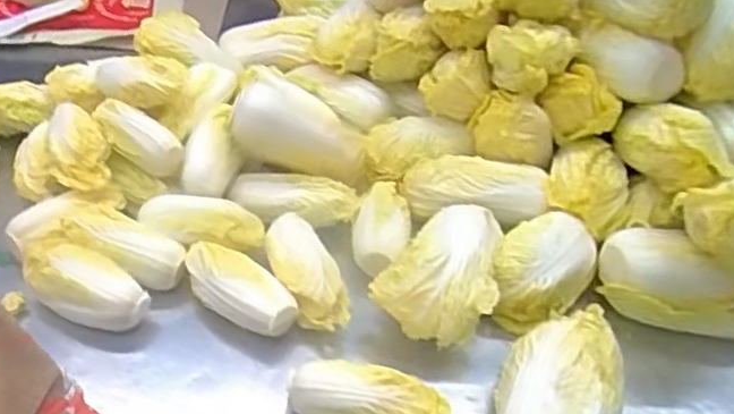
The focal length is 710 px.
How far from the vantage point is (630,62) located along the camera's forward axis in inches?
27.44

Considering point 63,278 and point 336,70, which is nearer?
point 63,278

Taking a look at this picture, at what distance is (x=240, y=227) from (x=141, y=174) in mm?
123

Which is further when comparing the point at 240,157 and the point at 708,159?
the point at 240,157

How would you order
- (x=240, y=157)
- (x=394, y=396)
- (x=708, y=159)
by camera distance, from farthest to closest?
1. (x=240, y=157)
2. (x=708, y=159)
3. (x=394, y=396)

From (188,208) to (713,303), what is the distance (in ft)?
1.511

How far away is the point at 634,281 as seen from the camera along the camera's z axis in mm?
632

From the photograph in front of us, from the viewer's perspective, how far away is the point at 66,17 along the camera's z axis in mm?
967

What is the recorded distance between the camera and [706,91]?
684 millimetres

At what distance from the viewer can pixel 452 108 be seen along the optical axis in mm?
730

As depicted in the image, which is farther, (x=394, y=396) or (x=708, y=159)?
(x=708, y=159)

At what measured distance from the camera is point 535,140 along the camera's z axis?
69.9 cm

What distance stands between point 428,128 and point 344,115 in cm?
9.0

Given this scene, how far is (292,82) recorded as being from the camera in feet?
2.593

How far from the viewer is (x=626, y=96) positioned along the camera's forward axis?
715 mm

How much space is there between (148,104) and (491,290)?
36.4 cm

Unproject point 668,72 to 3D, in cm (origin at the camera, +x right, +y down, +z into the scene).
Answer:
(26.8, -12.1, 68.9)

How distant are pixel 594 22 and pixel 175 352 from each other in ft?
1.668

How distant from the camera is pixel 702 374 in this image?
0.618 metres

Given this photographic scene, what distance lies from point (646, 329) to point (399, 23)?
38.1cm

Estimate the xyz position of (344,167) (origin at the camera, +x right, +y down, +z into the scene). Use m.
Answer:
(-0.024, -0.038, 0.691)

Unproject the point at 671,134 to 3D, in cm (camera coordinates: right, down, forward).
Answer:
(25.5, -6.1, 64.8)

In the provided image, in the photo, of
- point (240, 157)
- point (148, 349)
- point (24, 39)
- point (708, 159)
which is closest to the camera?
point (148, 349)
